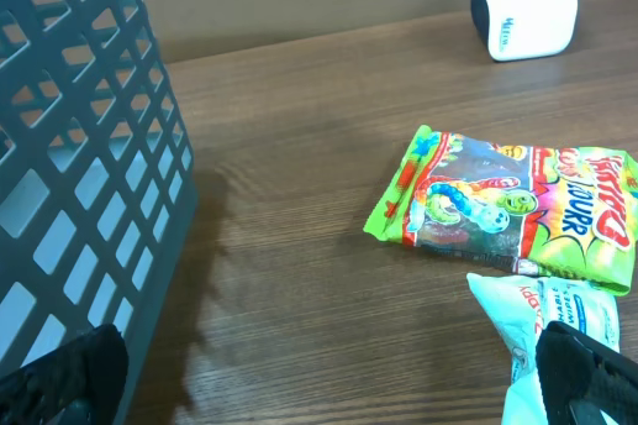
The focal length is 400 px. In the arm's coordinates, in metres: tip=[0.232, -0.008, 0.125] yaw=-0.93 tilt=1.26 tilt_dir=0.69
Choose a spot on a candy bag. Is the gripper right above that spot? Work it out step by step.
Candy bag: at (537, 210)
Spot straight below the gripper: below the image
Error right in the image ≈ 0.111 m
Error up in the image ≈ 0.128 m
Image right, in the arm's axes = (cos(yaw), sin(yaw)) = (cos(-0.93), sin(-0.93)) = (0.598, -0.802)
Image up, in the arm's axes = (-sin(yaw), cos(yaw)) = (0.802, 0.598)
Move = error right · image right + error up · image up = 0.111 · (0.598, -0.802) + 0.128 · (0.802, 0.598) = (0.169, -0.012) m
New position = tip + move = (0.232, -0.008) + (0.169, -0.012) = (0.401, -0.020) m
Length of the move = √(0.169² + (-0.012)²) = 0.169 m
Lined up (within 0.02 m)? 0.169 ≥ 0.02, so no
